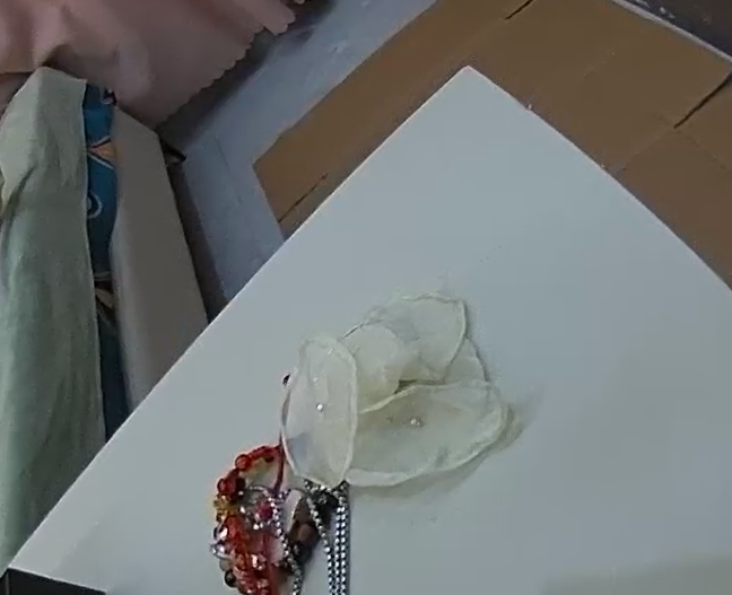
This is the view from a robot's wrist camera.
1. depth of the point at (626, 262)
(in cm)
Its depth is about 21.4 cm.
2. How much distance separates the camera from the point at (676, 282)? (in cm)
Depth: 19.8 cm.
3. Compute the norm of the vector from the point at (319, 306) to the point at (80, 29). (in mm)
About 1457 mm, straight-line.
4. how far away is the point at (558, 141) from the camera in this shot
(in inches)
Approximately 10.2 in.
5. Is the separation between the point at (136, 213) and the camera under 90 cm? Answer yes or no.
no
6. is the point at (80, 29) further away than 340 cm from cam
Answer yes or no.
no
